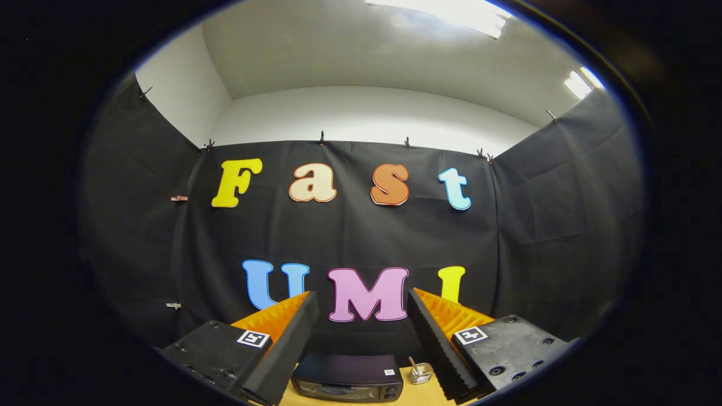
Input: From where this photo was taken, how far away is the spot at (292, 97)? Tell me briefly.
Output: It's about 146.3 cm away.
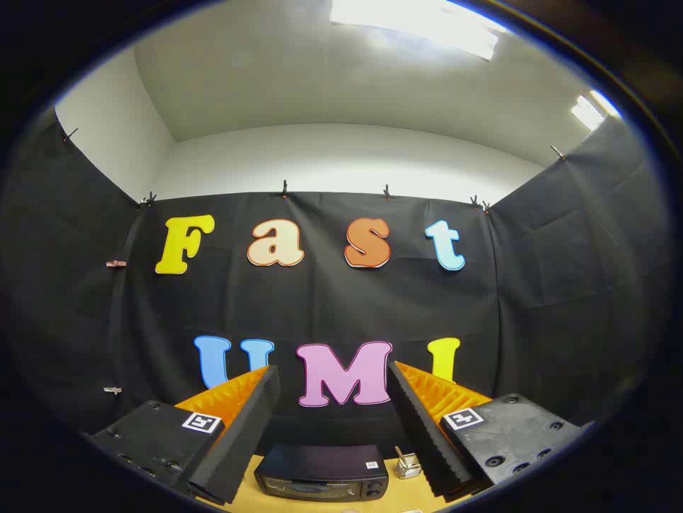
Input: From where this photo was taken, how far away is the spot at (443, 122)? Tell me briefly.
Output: It's about 149.9 cm away.
